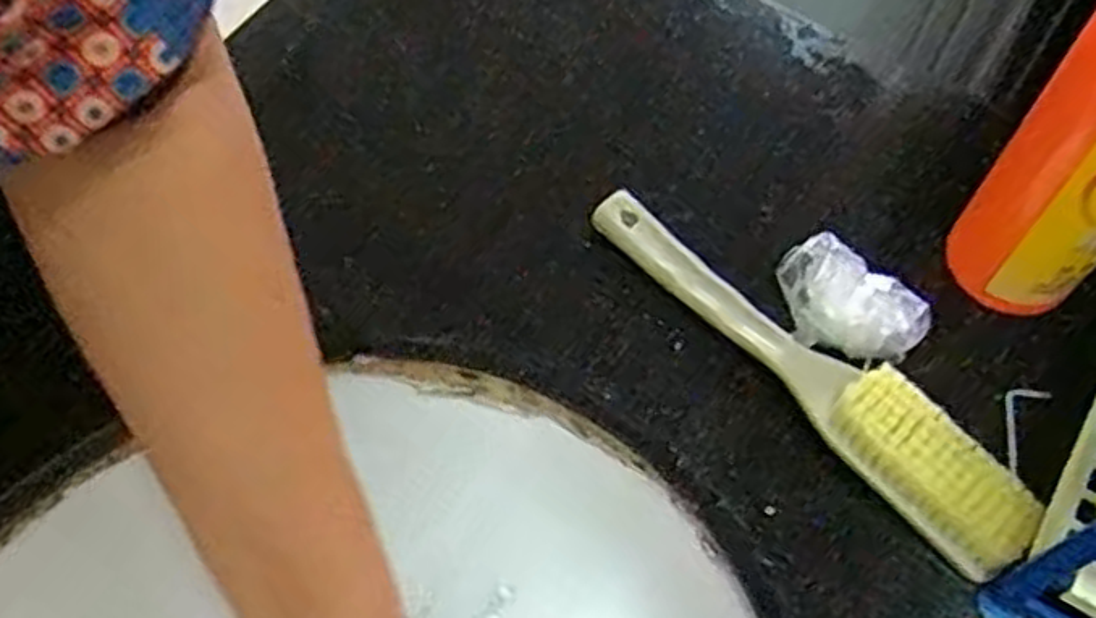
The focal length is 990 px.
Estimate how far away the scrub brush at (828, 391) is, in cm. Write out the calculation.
Opposite edges: (621, 190), (1014, 560)
True size parallel to the image plane ≈ 22.9 cm
Size in pixels = sqrt((1014 - 621)^2 + (560 - 190)^2) = 540 px
Depth = focal length * true size / size in pixels = 990 * 22.9 / 540 = 42.0 cm
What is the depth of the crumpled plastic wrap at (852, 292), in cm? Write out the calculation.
Opposite edges: (783, 255), (914, 348)
True size parallel to the image plane ≈ 6.7 cm
Size in pixels = sqrt((914 - 783)^2 + (348 - 255)^2) = 161 px
Depth = focal length * true size / size in pixels = 990 * 6.7 / 161 = 41.2 cm
